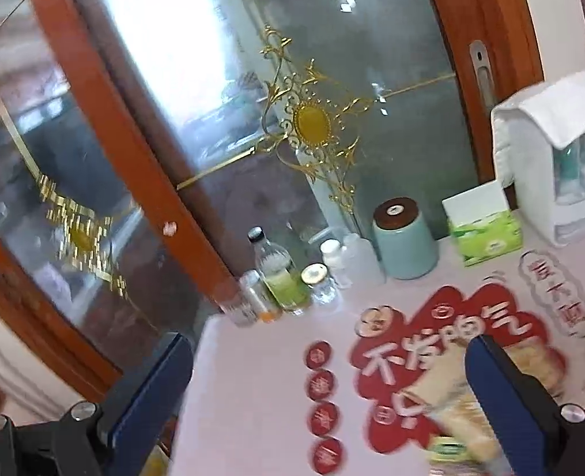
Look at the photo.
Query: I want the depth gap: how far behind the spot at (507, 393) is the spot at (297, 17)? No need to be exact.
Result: ~46 cm
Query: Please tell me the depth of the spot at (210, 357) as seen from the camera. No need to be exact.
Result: ~74 cm
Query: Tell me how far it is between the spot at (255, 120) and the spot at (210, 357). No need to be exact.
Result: ~51 cm
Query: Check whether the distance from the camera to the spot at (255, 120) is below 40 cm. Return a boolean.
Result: false
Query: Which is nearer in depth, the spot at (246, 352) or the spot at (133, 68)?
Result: the spot at (133, 68)
